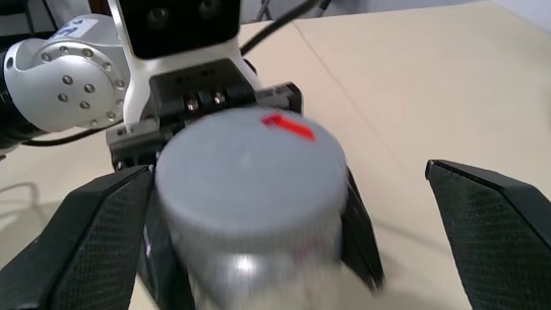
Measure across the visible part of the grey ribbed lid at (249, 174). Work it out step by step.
Physical span ≈ 4.6 cm
Edge pixels: (157, 182), (345, 166)
Apparent span = √((345 − 157)² + (182 − 166)²) = 189 px
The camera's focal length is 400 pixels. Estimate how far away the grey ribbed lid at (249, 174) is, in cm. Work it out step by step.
Distance from the camera = focal length × physical span ÷ apparent span = 400 × 4.6 ÷ 189 = 9.7 cm
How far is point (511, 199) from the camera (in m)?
0.071
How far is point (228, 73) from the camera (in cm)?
16.1
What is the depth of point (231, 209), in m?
0.086
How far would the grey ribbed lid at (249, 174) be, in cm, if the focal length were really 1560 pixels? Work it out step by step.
Distance from the camera = focal length × physical span ÷ apparent span = 1560 × 4.6 ÷ 189 = 38.0 cm
